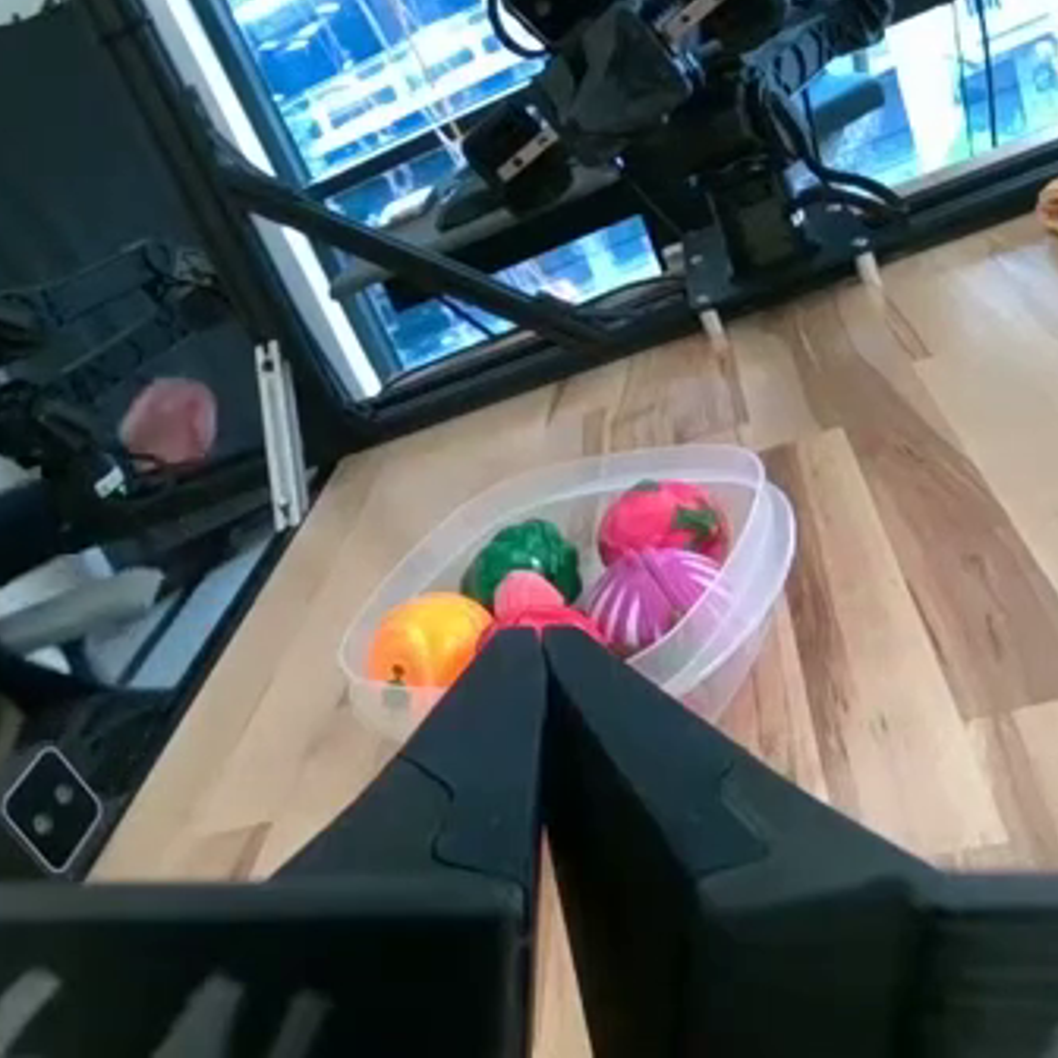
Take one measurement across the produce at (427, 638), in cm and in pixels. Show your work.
Real span ~ 3.9 cm
Endpoints: (402, 685), (450, 596)
Apparent span = sqrt((450 - 402)**2 + (685 - 596)**2) = 101 px
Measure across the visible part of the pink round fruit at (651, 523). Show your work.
Real span ~ 4.9 cm
Endpoints: (602, 525), (725, 521)
Apparent span = sqrt((725 - 602)**2 + (525 - 521)**2) = 123 px
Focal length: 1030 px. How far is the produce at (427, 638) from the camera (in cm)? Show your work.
Distance = focal length * real span / apparent span = 1030 * 3.9 / 101 = 39.8 cm
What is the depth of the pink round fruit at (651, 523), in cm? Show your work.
Distance = focal length * real span / apparent span = 1030 * 4.9 / 123 = 41.0 cm
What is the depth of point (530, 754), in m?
0.076
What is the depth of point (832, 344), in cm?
59.6
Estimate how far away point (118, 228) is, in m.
3.476
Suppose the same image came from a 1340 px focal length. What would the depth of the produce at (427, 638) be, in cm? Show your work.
Distance = focal length * real span / apparent span = 1340 * 3.9 / 101 = 51.7 cm
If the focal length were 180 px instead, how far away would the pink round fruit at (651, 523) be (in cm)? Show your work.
Distance = focal length * real span / apparent span = 180 * 4.9 / 123 = 7.2 cm
